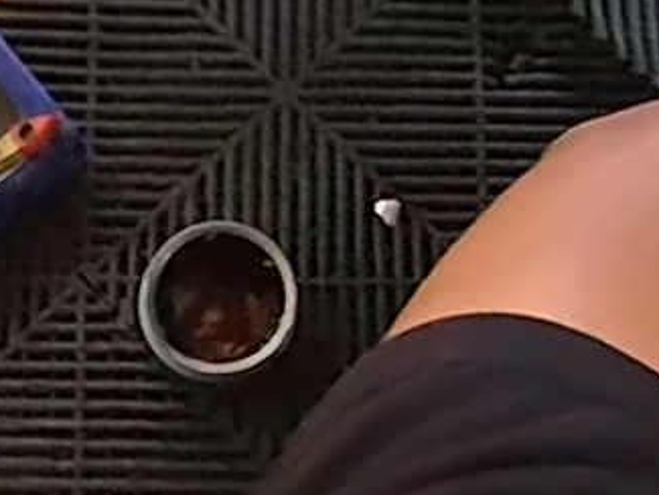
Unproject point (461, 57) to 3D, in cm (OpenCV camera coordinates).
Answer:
(9.8, -14.2, 88.1)

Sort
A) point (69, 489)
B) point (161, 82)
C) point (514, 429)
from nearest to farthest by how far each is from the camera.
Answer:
point (514, 429), point (69, 489), point (161, 82)

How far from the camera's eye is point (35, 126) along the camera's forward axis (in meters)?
0.744

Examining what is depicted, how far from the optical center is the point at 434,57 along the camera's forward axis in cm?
88.2

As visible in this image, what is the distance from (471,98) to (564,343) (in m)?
0.642

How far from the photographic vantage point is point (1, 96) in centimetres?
77.9

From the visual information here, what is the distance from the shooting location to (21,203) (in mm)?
772

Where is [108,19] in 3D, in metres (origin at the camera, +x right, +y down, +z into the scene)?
(-0.166, -0.171, 0.856)

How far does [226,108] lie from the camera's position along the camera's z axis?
848 millimetres

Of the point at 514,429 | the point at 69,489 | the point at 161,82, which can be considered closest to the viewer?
the point at 514,429

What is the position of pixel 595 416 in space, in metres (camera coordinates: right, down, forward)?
(0.050, 0.032, 0.224)

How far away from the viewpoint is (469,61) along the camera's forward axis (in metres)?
0.880

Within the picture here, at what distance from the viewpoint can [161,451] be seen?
78.9 centimetres

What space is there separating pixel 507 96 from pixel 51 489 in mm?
438

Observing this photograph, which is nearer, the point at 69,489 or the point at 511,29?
the point at 69,489

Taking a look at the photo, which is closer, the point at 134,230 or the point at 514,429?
the point at 514,429

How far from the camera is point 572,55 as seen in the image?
0.883 metres

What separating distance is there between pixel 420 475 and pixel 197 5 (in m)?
0.710

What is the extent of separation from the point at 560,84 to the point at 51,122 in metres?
0.379

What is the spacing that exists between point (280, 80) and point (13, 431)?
0.322 metres

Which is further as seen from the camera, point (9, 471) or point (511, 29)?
point (511, 29)

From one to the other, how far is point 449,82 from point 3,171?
1.106 feet

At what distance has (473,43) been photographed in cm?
88.6
